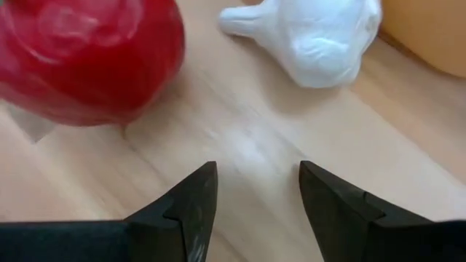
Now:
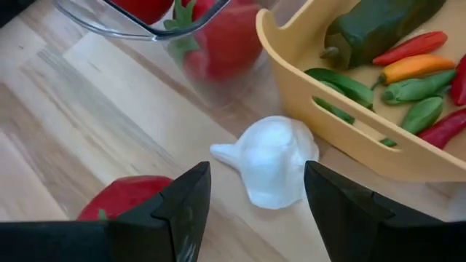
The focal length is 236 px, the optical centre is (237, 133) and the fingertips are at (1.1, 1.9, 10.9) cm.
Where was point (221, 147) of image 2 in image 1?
[238, 10]
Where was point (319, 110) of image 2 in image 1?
out of view
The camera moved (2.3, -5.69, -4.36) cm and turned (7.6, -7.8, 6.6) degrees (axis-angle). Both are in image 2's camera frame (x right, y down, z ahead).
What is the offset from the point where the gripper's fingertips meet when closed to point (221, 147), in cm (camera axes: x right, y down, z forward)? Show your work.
Match in image 1: (238, 10)
Lens distortion: small
Without the rotation = (238, 10) rotated by (-7.6, 7.8, -6.6) degrees = (258, 46)
Disparity in y = 46 - 147 = -101 px
Pixels from centre = 46 - 133 = -87 px
Depth = (focal length * move down - pixels from centre * move ahead) / disparity = (236 * (-5.69) - (-87) * (-4.36)) / (-101) = (-1342.84 - 379.32) / (-101) = -1722.16 / (-101) = 17.1 cm
Right of the camera = (x - centre x) * depth / focal length = (221 - 237) * 17.1 / 236 = -1.2 cm
Down from the camera = (y - centre y) * depth / focal length = (147 - 133) * 17.1 / 236 = 1.0 cm
From the fingertips = (right, down, depth) - fingertips = (-1.2, 1.0, 17.1) - (1.1, 1.9, 10.9) = (-2.3, -0.9, 6.2) cm
Would the fingertips close on that exact spot? no
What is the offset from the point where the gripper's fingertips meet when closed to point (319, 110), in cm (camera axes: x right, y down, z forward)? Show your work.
Match in image 1: out of view, so can't triangulate
Depth by eye ≈ 12.6 cm
Right of the camera = (x - centre x) * depth / focal length = (319 - 237) * 12.6 / 236 = 4.4 cm
Down from the camera = (y - centre y) * depth / focal length = (110 - 133) * 12.6 / 236 = -1.2 cm
From the fingertips = (right, down, depth) - fingertips = (4.4, -1.2, 12.6) - (1.1, 1.9, 10.9) = (3.3, -3.1, 1.7) cm
Would the fingertips close on that exact spot? no
